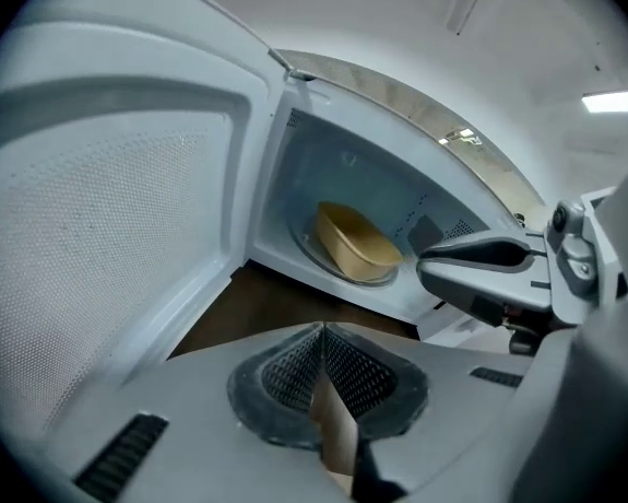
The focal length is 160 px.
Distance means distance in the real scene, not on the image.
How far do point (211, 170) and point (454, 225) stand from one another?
0.33m

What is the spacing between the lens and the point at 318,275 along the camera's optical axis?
0.24 meters

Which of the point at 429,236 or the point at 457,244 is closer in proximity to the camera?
the point at 457,244

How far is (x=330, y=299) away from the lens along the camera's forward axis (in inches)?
10.63

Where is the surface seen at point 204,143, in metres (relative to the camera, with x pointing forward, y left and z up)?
(0.082, 0.070, 0.067)

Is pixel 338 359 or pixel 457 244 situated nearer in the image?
pixel 338 359

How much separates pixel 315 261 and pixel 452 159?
214mm

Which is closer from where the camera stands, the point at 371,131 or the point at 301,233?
the point at 371,131

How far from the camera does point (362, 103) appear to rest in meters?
0.11

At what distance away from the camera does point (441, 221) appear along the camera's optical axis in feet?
0.82

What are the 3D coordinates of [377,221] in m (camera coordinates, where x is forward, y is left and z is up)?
(0.408, -0.166, 0.078)

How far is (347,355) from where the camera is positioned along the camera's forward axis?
0.257ft

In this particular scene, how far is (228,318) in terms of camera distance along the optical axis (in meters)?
0.19

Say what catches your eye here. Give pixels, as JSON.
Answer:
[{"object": "tan food container", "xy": [356, 242]}]

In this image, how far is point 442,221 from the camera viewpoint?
9.79 inches

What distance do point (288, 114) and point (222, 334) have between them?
0.805ft

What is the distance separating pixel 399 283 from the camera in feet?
0.94

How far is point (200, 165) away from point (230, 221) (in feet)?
0.23
